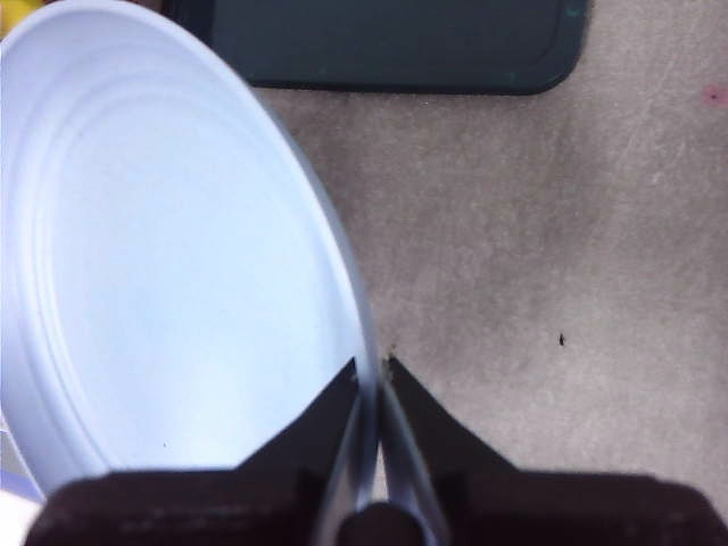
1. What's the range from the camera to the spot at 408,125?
288 millimeters or so.
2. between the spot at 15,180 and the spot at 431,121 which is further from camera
The spot at 431,121, it's more distant.
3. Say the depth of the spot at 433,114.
About 284 millimeters.
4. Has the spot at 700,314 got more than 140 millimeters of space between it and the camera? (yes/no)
yes
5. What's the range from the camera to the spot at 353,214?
The depth is 295 millimeters.
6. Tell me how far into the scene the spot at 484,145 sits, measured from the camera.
I'd estimate 274 millimeters.
